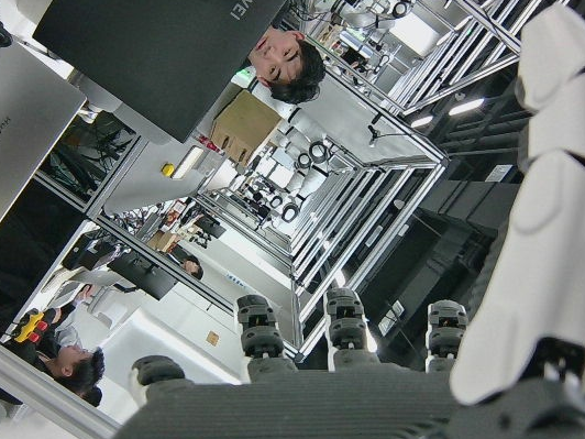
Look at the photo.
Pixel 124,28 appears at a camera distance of 33.1 in.
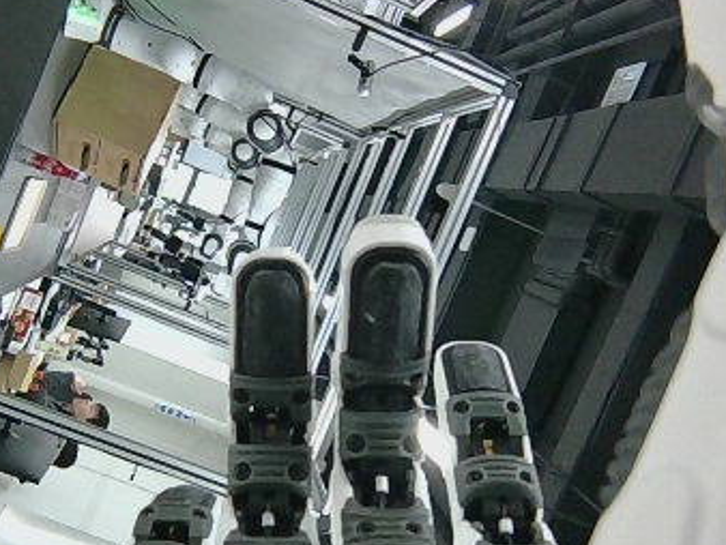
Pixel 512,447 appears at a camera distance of 9.0 in.
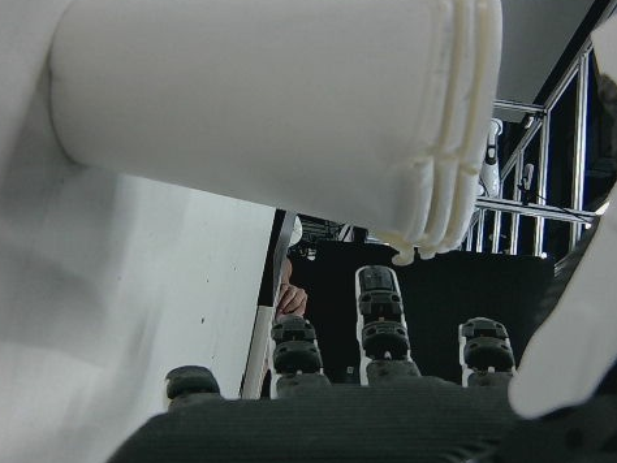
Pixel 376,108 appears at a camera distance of 5.7 in.
